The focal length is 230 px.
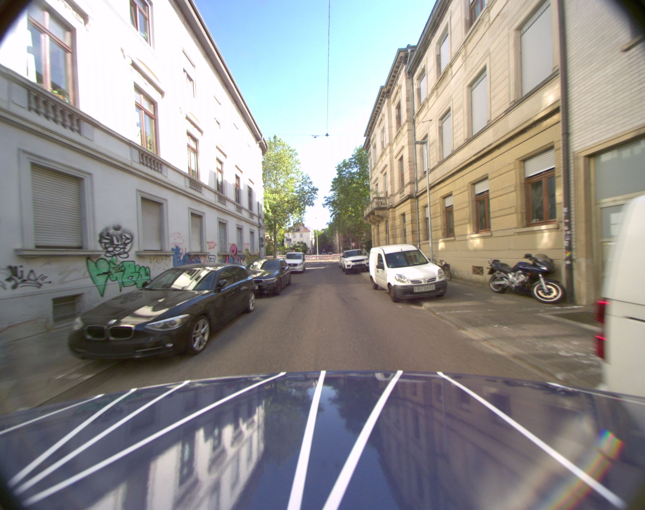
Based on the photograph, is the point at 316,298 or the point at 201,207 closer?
the point at 316,298

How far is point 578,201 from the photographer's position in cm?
498

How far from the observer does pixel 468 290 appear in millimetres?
8374

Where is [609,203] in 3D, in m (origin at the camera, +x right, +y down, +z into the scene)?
(5.90, -1.12, 4.68)

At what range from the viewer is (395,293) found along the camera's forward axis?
6696 millimetres

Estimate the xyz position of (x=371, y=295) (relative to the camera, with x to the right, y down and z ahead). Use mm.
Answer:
(1845, 1489, 8829)

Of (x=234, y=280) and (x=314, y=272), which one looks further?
(x=314, y=272)

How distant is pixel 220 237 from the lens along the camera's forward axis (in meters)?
13.5

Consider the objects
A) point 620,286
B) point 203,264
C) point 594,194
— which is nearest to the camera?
point 620,286

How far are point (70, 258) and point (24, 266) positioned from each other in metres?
0.78

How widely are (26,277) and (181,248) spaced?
4.98 m

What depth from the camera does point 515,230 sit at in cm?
695

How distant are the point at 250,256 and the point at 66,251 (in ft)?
42.1

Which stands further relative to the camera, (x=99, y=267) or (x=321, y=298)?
(x=321, y=298)

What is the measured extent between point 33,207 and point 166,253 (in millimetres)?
3899

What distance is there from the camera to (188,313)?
371cm

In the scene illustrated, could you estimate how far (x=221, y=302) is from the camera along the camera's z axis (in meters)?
4.61

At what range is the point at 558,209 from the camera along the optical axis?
18.5 feet

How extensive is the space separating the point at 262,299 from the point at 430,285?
617cm

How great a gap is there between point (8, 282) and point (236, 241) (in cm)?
1124

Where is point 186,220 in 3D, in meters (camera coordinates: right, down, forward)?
(-6.02, -1.62, 9.95)

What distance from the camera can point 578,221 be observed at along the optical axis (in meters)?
5.02

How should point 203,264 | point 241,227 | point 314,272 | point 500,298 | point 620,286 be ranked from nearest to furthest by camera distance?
point 620,286
point 500,298
point 203,264
point 241,227
point 314,272
